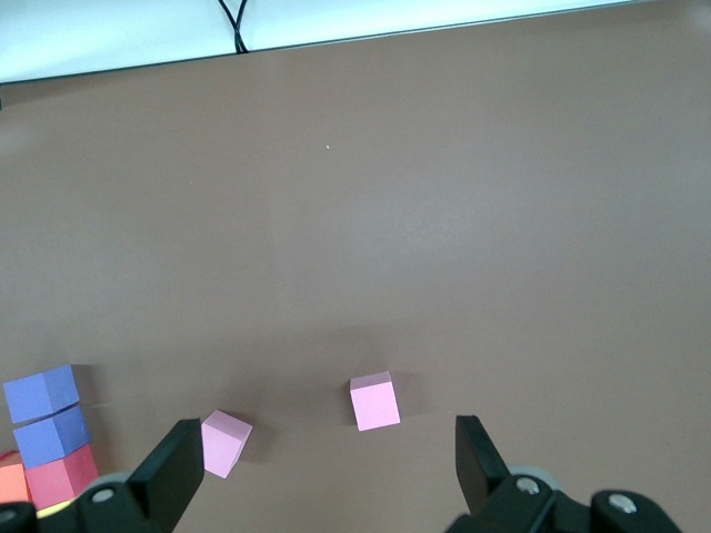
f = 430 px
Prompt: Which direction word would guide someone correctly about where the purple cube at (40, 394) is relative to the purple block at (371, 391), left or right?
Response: left

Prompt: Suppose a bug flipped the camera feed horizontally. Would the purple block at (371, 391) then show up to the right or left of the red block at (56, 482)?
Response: left

